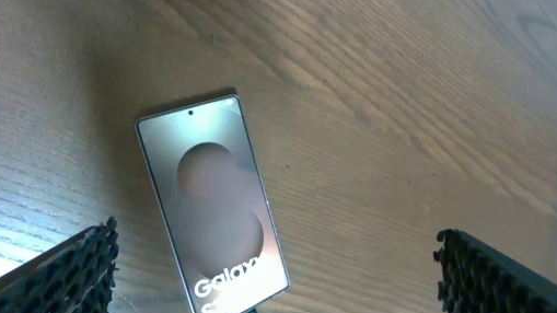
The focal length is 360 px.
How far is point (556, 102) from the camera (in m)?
0.546
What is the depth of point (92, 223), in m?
0.230
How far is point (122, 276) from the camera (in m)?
0.237
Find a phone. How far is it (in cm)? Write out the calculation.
Location: (194, 139)
Opposite edges: (165, 224), (265, 195)
Size in the image = sqrt((265 - 165)^2 + (224 - 195)^2) = 104 px
Actual size ≈ 7.7 cm
Distance = focal length * actual size / size in the image = 360 * 7.7 / 104 = 26.7 cm
